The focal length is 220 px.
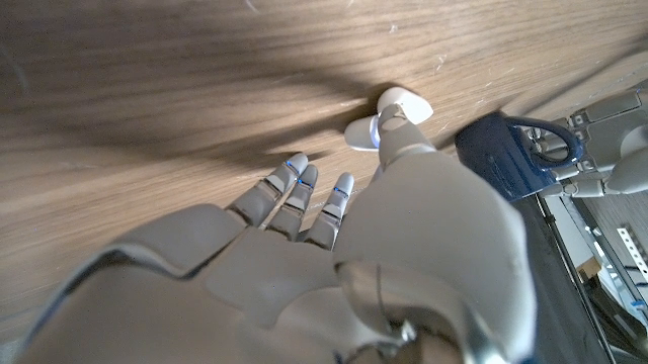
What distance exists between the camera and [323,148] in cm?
19.4

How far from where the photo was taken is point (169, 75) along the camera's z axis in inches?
3.40

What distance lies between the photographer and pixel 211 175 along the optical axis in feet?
0.531

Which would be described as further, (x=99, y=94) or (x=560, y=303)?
(x=560, y=303)

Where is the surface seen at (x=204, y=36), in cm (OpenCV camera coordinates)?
(-4.3, -5.0, 7.9)

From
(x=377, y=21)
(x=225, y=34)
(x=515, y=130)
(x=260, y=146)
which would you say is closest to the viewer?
(x=225, y=34)

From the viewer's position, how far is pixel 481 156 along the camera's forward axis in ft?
0.992

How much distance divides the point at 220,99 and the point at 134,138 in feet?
0.144

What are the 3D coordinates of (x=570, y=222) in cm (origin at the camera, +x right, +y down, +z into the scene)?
(172.7, 21.7, 160.2)

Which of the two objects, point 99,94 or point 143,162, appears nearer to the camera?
point 99,94

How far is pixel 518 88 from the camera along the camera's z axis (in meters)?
0.253

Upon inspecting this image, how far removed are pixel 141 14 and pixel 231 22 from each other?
2.5cm

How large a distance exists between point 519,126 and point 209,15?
345mm

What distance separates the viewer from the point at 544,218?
876 millimetres

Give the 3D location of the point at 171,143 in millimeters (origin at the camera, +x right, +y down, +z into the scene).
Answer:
(-82, -23, 118)

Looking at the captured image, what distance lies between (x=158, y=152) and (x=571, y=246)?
7.704 feet

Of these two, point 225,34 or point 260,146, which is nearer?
point 225,34

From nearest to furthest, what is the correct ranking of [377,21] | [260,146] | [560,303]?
[377,21], [260,146], [560,303]

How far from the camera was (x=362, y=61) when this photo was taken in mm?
120

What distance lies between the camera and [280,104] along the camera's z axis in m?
0.125

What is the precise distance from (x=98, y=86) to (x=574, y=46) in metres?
0.346

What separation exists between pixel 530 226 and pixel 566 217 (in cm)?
117.7

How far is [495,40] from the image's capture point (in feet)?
0.494
